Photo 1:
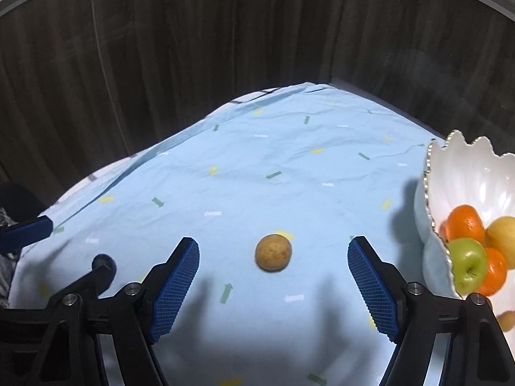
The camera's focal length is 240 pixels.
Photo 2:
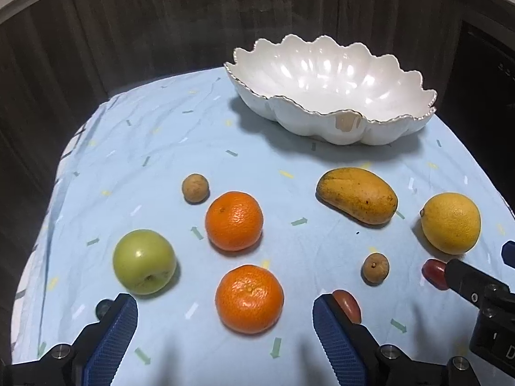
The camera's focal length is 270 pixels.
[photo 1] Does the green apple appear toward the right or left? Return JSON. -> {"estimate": "right"}
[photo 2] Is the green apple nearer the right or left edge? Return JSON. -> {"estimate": "left"}
